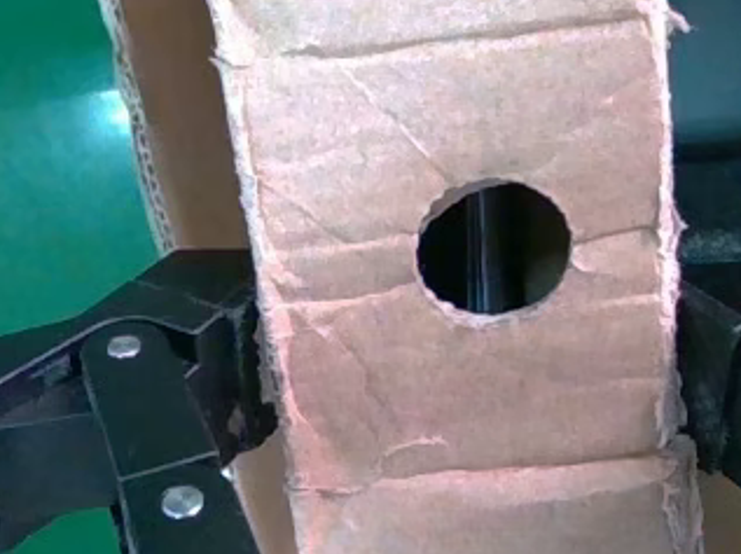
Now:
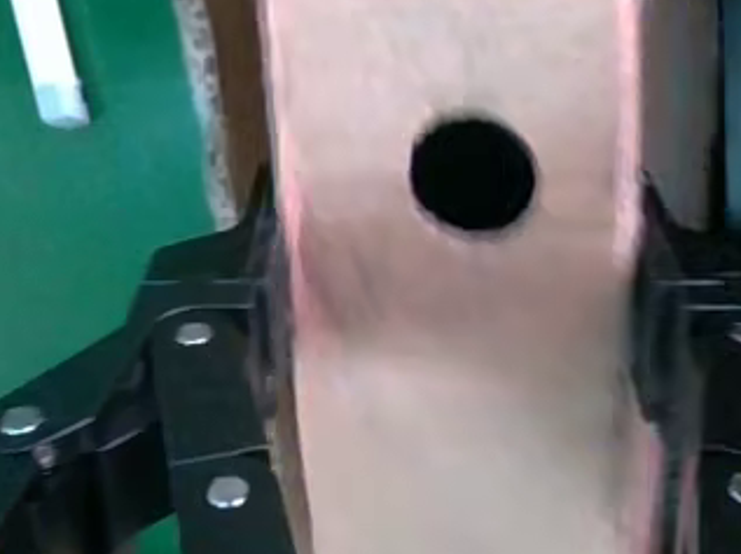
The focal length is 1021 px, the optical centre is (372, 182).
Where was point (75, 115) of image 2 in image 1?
out of view
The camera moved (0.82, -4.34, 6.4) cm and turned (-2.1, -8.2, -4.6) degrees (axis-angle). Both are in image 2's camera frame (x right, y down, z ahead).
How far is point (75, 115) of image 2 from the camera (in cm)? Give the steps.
Match in image 1: out of view, so can't triangulate
Depth ≈ 135.4 cm
